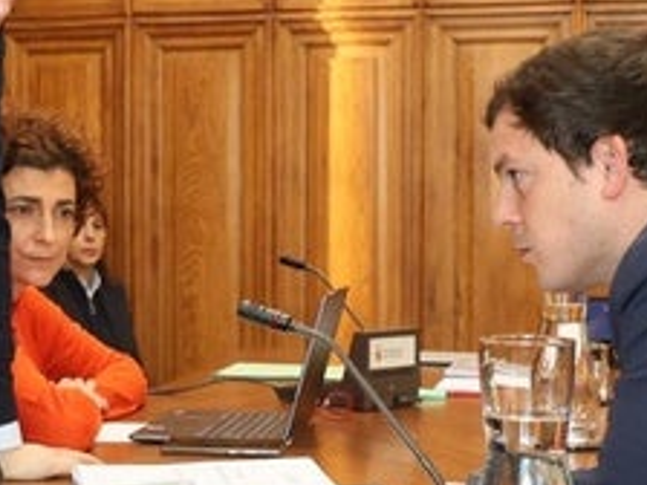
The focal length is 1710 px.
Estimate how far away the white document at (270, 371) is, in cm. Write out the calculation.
Opposite edges: (213, 372), (344, 375)
Actual size ~ 27.1 cm
Apparent size = sqrt((344 - 213)**2 + (375 - 372)**2) = 131 px
Distance = focal length * actual size / apparent size = 1710 * 27.1 / 131 = 353.7 cm
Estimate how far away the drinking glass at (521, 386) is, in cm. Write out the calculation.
Opposite edges: (526, 334), (526, 452)
Actual size ~ 14.9 cm
Apparent size = 452 - 334 = 118 px
Distance = focal length * actual size / apparent size = 1710 * 14.9 / 118 = 215.9 cm
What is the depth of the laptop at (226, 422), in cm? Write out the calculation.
Opposite edges: (134, 442), (346, 289)
Actual size ~ 38.3 cm
Apparent size = sqrt((346 - 134)**2 + (442 - 289)**2) = 261 px
Distance = focal length * actual size / apparent size = 1710 * 38.3 / 261 = 250.9 cm
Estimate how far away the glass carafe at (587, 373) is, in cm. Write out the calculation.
Opposite edges: (568, 293), (592, 452)
Actual size ~ 23.2 cm
Apparent size = sqrt((592 - 568)**2 + (452 - 293)**2) = 161 px
Distance = focal length * actual size / apparent size = 1710 * 23.2 / 161 = 246.4 cm
